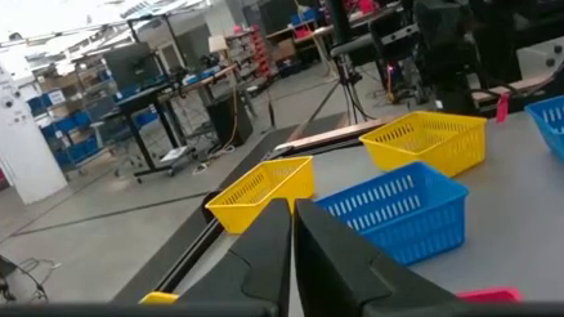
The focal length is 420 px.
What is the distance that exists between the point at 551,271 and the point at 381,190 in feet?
0.626

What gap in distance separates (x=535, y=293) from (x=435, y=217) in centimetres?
10.3

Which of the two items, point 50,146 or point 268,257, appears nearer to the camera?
point 268,257

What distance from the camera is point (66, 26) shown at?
4535 millimetres

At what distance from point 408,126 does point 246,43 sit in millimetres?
4039

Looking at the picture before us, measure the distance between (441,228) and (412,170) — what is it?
10.6 centimetres

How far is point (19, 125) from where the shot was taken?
4.378 metres

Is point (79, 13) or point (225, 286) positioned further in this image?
point (79, 13)

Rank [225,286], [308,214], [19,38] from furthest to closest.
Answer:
[19,38] → [308,214] → [225,286]

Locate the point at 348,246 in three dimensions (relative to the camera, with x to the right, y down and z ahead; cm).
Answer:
(1.2, 1.6, 7.8)

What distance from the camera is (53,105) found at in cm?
451.1

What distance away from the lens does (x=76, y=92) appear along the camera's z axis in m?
4.521

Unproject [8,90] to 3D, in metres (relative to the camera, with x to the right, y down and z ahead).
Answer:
(-2.993, -0.737, 4.311)

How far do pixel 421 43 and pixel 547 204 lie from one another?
312 mm

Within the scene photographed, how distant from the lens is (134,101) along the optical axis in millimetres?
4138

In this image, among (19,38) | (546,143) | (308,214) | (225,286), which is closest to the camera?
(225,286)

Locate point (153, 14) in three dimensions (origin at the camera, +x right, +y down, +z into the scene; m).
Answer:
(-1.462, -1.634, 4.595)

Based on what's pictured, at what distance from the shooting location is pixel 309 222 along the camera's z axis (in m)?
0.090

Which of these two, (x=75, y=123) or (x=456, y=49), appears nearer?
(x=456, y=49)

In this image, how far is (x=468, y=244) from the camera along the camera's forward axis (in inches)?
17.83

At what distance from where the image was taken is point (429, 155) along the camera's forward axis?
21.74 inches

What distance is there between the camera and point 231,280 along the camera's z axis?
0.211 feet

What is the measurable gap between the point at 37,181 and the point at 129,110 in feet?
4.677
